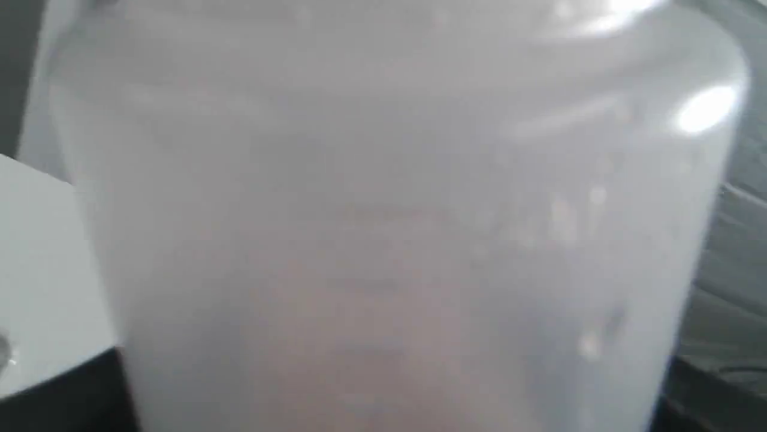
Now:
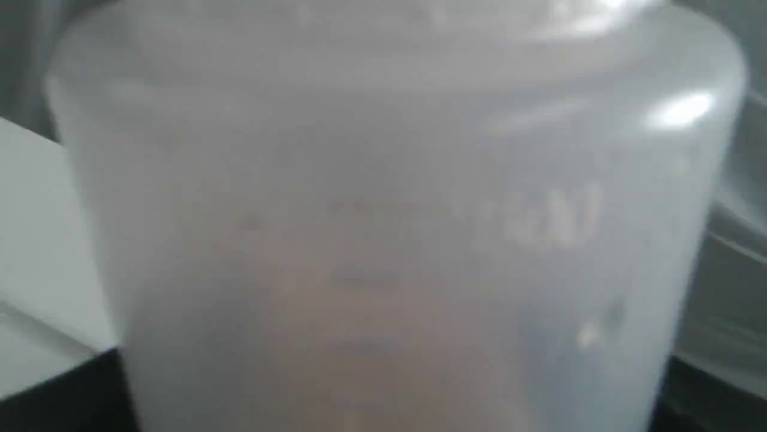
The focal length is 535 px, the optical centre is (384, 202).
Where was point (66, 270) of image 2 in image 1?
[34, 299]
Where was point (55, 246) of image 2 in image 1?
[22, 275]
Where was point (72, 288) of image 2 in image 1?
[41, 316]
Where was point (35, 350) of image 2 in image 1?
[7, 373]
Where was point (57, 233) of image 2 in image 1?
[24, 263]
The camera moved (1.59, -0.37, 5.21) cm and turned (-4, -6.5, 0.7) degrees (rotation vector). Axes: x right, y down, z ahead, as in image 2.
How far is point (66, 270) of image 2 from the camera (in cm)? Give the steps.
In image 1: (34, 299)
Lens distortion: small
With the camera's turn undone = (34, 299) rotated by (4, 6.5, -0.7) degrees = (119, 260)
Shift in x = 119 - 66 = 53 px
Pixels from centre = 119 - 384 = -265 px
Depth = (focal length · move right - pixels from centre · move ahead) / shift = (535 · 1.59 - (-265) · 5.21) / 53 = (850.65 - (-1380.65)) / 53 = 2231.3 / 53 = 42.1 cm
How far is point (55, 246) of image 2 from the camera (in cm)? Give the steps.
In image 1: (22, 275)
Lens distortion: small
With the camera's turn undone = (22, 275) rotated by (4, 6.5, -0.7) degrees = (107, 237)
Shift in x = 107 - 55 = 52 px
Pixels from centre = 107 - 384 = -277 px
Depth = (focal length · move right - pixels from centre · move ahead) / shift = (535 · 1.59 - (-277) · 5.21) / 52 = (850.65 - (-1443.17)) / 52 = 2293.82 / 52 = 44.1 cm
